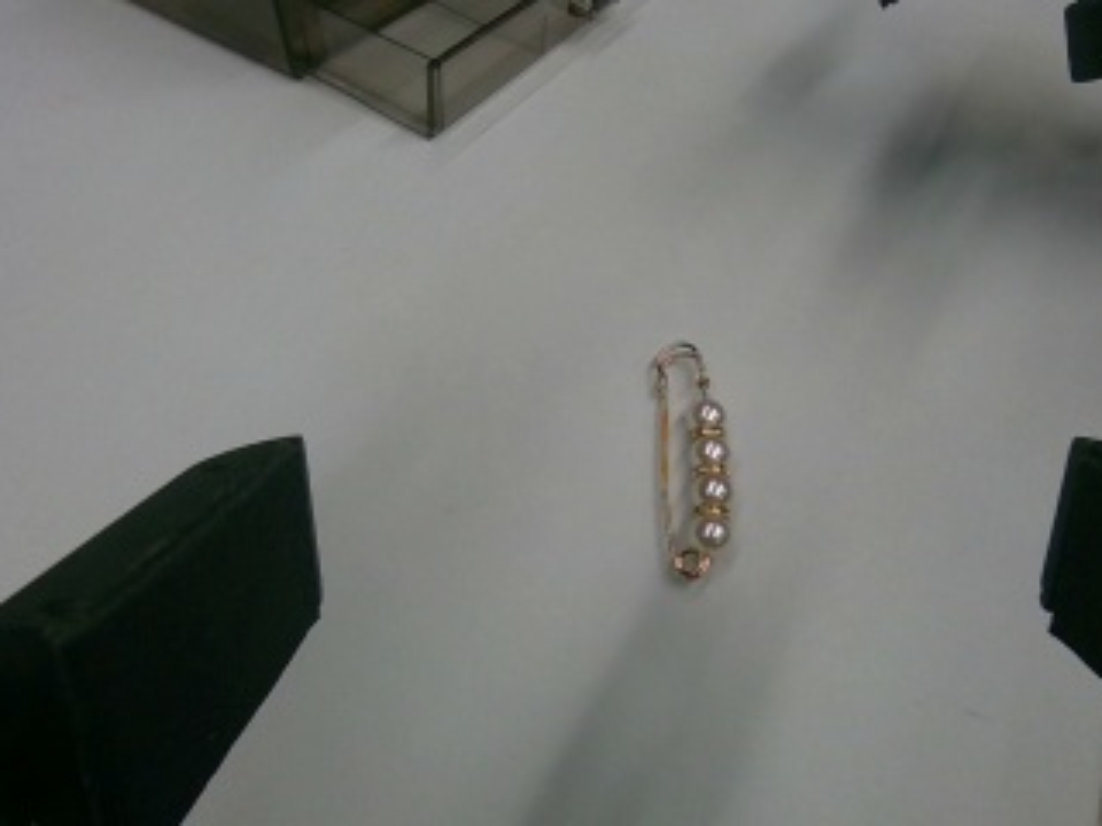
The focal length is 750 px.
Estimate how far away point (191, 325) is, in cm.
22.6
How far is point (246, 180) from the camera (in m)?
0.264
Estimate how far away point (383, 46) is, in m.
0.272
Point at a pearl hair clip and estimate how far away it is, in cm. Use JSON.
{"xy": [690, 559], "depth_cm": 20.1}
